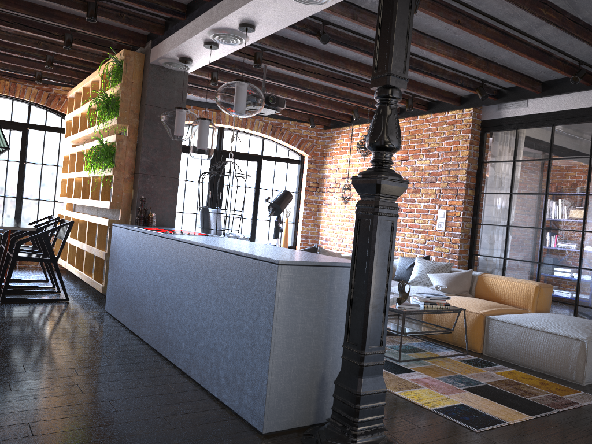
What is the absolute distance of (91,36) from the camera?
17.4 feet

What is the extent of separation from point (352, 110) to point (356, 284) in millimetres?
5287

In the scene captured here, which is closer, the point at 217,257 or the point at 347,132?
the point at 217,257

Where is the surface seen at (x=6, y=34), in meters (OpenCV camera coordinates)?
(-3.00, -1.97, 5.31)

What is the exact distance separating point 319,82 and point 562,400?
170 inches

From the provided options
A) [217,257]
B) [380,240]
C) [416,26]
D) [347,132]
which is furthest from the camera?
[347,132]

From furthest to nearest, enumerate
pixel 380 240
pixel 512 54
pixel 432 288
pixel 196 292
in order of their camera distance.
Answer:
1. pixel 432 288
2. pixel 512 54
3. pixel 196 292
4. pixel 380 240

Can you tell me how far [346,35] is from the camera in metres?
4.55

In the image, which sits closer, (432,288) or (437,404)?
(437,404)

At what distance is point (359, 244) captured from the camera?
7.84 ft

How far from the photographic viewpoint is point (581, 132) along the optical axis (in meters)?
5.28

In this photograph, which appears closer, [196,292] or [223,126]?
[196,292]

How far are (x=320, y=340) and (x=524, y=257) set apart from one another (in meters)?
3.95

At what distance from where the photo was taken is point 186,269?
3.32m

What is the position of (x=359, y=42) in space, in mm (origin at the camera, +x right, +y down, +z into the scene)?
(578, -1655, 4641)

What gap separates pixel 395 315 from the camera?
17.7 ft

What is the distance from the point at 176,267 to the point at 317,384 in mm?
1363

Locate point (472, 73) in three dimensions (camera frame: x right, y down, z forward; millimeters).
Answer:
(1841, -1586, 5362)

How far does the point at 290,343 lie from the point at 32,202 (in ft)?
143

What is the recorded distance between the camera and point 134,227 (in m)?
4.43

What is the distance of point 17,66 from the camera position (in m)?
6.73

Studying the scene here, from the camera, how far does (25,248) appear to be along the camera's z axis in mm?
5835

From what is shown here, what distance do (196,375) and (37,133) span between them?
4328 cm
